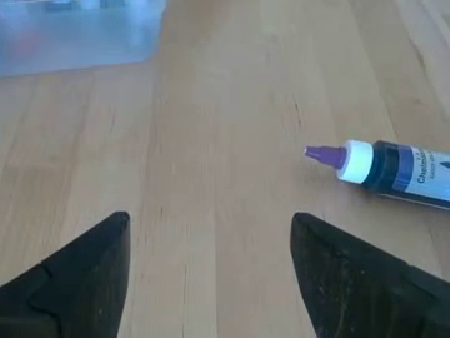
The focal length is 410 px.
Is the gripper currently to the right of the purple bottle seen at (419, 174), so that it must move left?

no

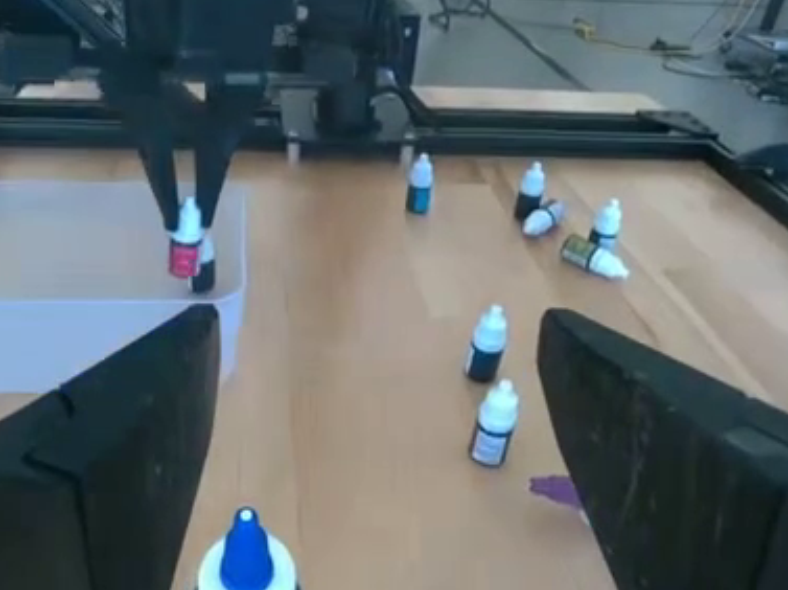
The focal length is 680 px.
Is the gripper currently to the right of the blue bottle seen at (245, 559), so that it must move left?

yes

